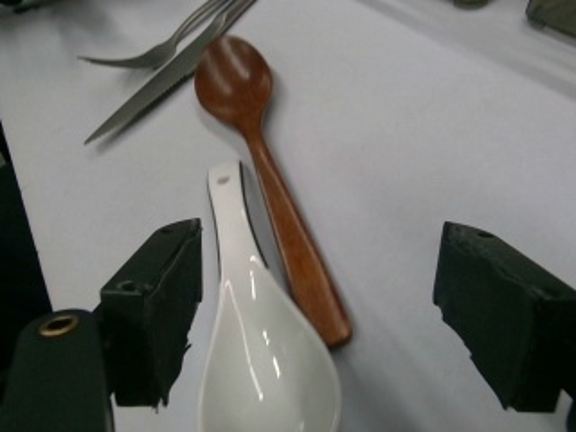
> How far is it from the white spoon at pixel (263, 359) over to pixel (483, 207)? Tell me briefly.
The distance is about 3.9 inches.
> distance from camera to the white spoon at pixel (263, 359)? Tell me briefly.
Roughly 4.3 inches from the viewpoint.
> How much distance separates the camera from pixel (560, 168)? Tell me briefly.
Roughly 6.0 inches from the viewpoint.
